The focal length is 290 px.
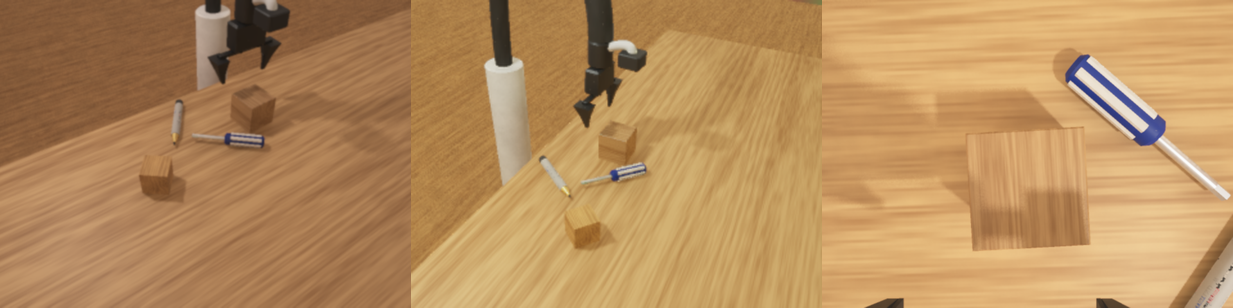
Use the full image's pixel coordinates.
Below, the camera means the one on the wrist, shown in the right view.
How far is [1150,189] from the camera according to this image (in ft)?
0.574

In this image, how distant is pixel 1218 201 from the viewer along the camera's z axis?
175 mm

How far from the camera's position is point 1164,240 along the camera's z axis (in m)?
0.176

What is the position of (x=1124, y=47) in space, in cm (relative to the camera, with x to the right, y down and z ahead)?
(5.9, -6.5, 17.3)

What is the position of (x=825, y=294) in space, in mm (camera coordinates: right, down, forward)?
(-126, 87, 178)

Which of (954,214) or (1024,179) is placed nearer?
(1024,179)

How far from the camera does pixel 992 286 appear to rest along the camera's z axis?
17.7 centimetres

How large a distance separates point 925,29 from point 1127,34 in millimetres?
123

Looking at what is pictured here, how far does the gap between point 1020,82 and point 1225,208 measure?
147 millimetres

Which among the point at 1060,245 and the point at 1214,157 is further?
the point at 1214,157

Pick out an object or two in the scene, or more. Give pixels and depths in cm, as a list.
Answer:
- marker (1216, 283): 16.4 cm
- cube (1028, 188): 12.4 cm
- screwdriver (1131, 114): 15.4 cm

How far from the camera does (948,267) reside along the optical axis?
177 millimetres

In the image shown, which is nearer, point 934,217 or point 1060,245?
point 1060,245

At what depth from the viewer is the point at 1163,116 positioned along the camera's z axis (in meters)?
0.174

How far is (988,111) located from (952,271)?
0.101 metres

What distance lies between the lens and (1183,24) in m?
0.173

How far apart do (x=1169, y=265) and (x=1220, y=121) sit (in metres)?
0.094

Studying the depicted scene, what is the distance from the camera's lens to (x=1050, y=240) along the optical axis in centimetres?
12.4
